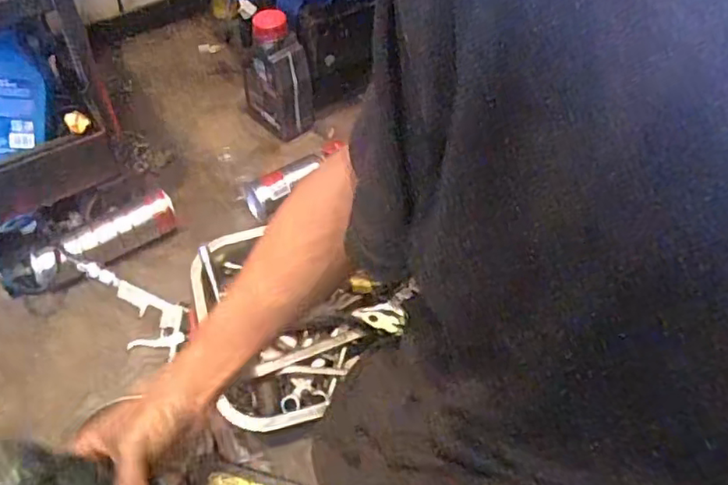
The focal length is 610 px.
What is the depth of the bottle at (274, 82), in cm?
101.0
